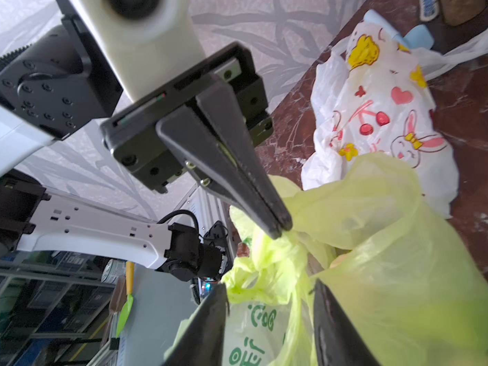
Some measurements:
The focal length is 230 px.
Hand frame: the white plastic bag at (373, 101)'s up/down offset from the tool axis? Give it in inches.
0.3 up

What lateral offset do the fingertips have to make up to be aligned with the white plastic bag at (373, 101)? Give it in inches.
6.1 right

Give the along-axis distance from the fingertip plane to the white plastic bag at (373, 101). Give it in inches.
11.3

